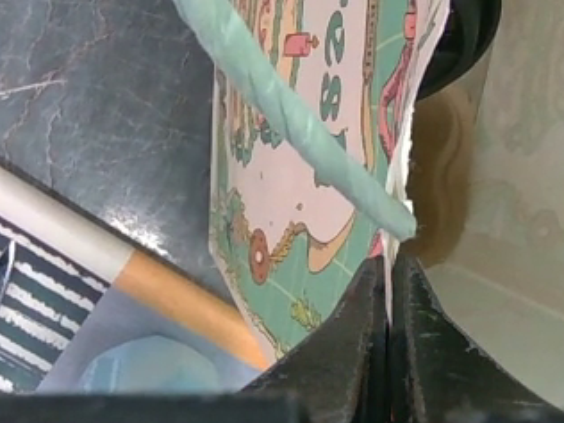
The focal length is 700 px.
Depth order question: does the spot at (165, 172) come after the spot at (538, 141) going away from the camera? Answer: yes
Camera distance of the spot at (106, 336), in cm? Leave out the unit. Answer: 37.2
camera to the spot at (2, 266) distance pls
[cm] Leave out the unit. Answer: 36.0
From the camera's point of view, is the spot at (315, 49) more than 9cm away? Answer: yes
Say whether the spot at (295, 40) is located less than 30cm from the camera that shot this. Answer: yes
